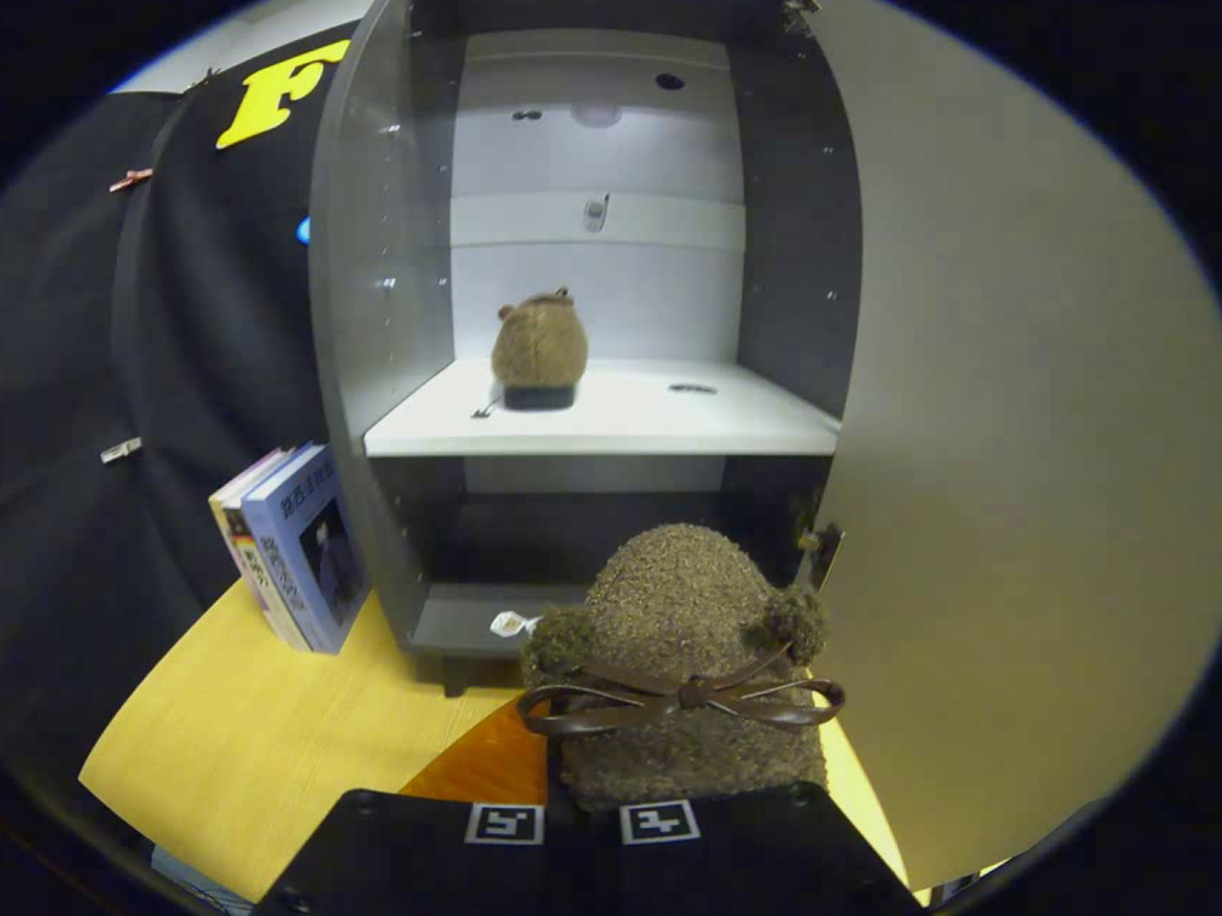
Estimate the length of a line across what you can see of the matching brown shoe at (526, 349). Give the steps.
True size ≈ 7.1 cm
Edge pixels: (492, 349), (588, 349)
Size in the image = 588 - 492 = 96 px
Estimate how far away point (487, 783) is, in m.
0.08
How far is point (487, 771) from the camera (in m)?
0.09
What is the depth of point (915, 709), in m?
0.21
